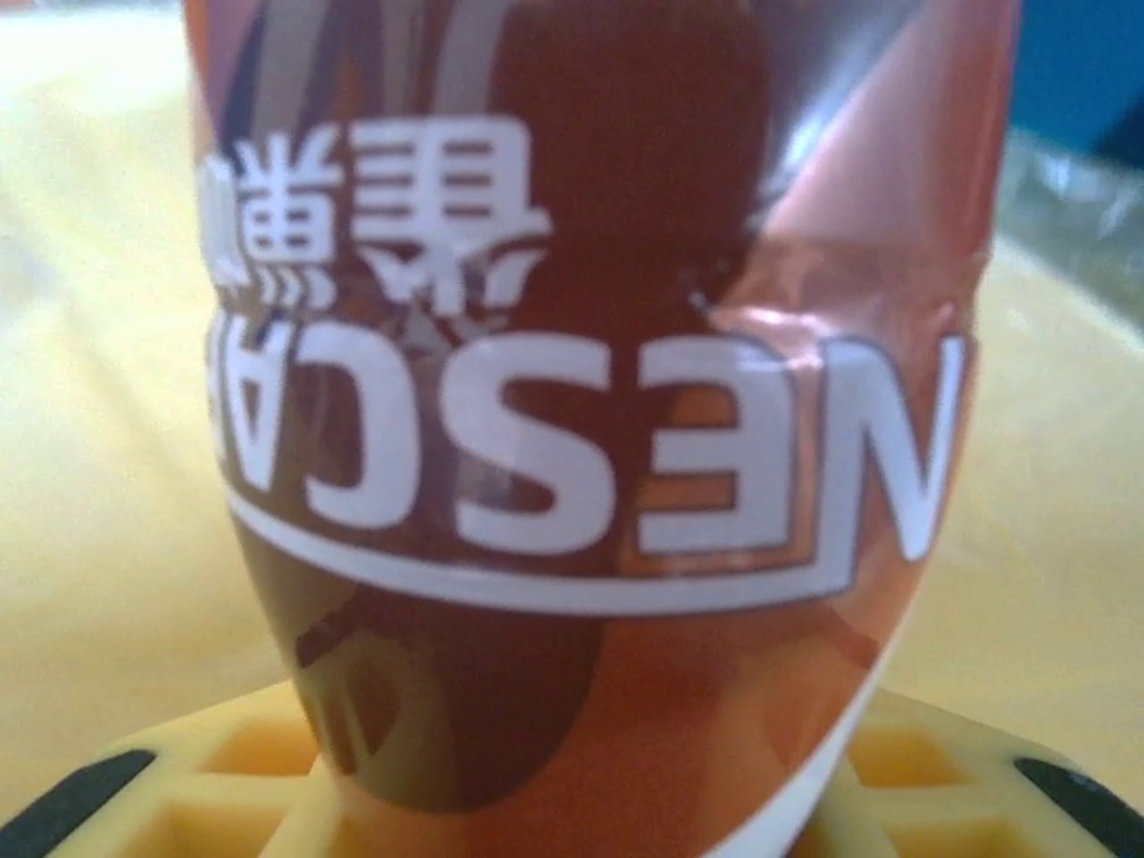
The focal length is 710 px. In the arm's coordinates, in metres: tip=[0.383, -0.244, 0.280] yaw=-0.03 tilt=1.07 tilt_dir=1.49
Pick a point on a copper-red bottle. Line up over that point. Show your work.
Copper-red bottle: at (590, 358)
Spot straight below the gripper: (578, 680)
Gap right in the picture ~ -0.005 m
Gap up in the picture ~ 0.006 m
Picture right, in the arm's axes = (cos(yaw), sin(yaw)) = (cos(-0.03), sin(-0.03)) = (1.000, -0.030)
Picture up, in the arm's axes = (-sin(yaw), cos(yaw)) = (0.030, 1.000)
Move = gap right * picture right + gap up * picture up = -0.005 * (1.000, -0.030) + 0.006 * (0.030, 1.000) = (-0.005, 0.006) m
New position = tip + move = (0.383, -0.244) + (-0.005, 0.006) = (0.378, -0.238) m
Distance to move = sqrt((-0.005)**2 + 0.006**2) = 0.008 m
Already lined up (within 0.02 m)? 0.008 < 0.02, so yes
